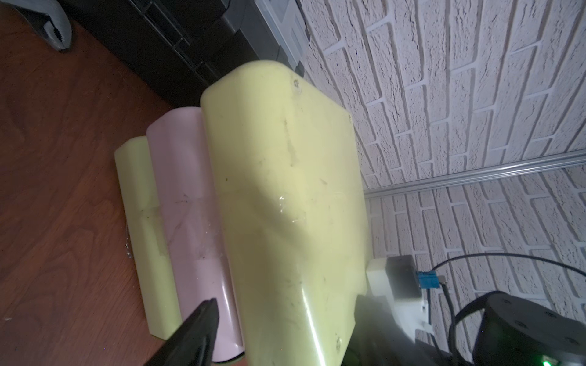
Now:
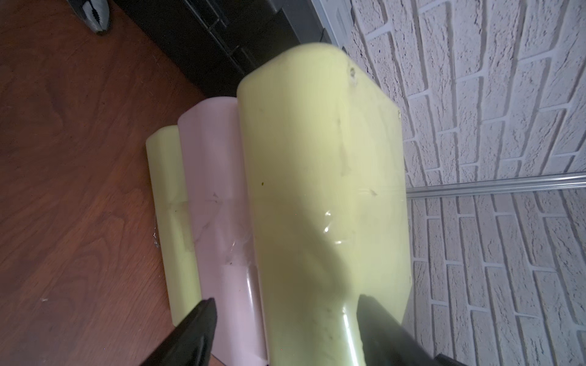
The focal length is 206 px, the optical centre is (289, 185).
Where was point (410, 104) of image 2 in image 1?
[369, 111]
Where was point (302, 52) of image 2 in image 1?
[251, 67]
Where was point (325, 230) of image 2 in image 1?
[280, 211]
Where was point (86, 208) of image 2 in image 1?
[52, 222]
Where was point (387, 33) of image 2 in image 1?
[342, 49]
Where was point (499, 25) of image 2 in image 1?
[431, 42]
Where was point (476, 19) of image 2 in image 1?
[413, 37]
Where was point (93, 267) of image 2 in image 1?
[61, 281]
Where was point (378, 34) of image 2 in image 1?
[334, 50]
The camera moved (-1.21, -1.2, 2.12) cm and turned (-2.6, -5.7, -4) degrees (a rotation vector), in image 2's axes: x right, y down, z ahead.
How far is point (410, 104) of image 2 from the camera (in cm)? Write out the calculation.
Same point in image 1: (369, 111)
Lens distortion: small
Corrected for the turn = (369, 111) rotated by (2.6, 5.7, 4) degrees = (401, 103)
Parallax in x = 401 − 410 = -9 px, too small to triangulate
Estimated depth ≈ 51.7 cm
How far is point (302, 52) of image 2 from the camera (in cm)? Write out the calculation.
Same point in image 1: (251, 67)
Lens distortion: small, but non-square pixels can throw off triangulation
Estimated depth ≈ 10.3 cm
